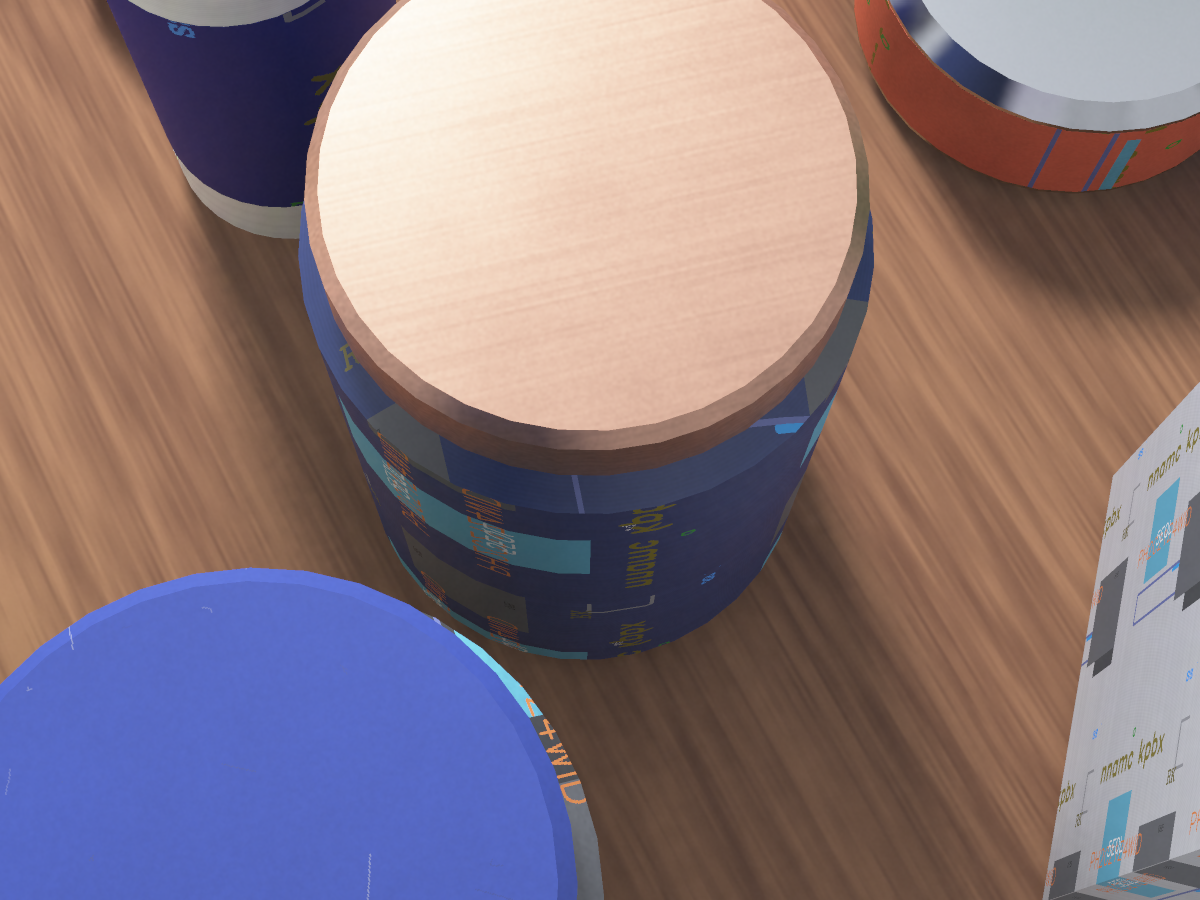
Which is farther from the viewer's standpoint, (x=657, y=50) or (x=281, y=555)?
(x=281, y=555)

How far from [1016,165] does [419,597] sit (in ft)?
0.48

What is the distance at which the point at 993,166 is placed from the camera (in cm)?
37.9

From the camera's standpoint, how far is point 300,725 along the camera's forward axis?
7.85 inches

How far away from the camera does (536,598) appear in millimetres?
307

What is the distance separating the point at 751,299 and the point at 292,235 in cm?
16.0

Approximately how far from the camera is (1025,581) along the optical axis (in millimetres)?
362

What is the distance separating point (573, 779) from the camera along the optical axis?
21.7cm

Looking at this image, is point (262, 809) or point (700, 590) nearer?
point (262, 809)

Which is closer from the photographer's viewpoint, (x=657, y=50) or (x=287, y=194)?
(x=657, y=50)

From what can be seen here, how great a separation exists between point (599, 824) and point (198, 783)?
15.9cm

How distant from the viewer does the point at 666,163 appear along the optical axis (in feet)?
0.82

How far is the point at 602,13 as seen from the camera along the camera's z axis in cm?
25.8

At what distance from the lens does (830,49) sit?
39.7 centimetres

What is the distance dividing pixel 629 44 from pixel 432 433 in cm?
5.9

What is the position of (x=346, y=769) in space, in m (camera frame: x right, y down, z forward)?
(-0.027, 0.034, 0.198)

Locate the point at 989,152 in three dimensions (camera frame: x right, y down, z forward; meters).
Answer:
(0.078, -0.059, 0.375)

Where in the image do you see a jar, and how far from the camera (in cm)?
(585, 300), 24.5 cm
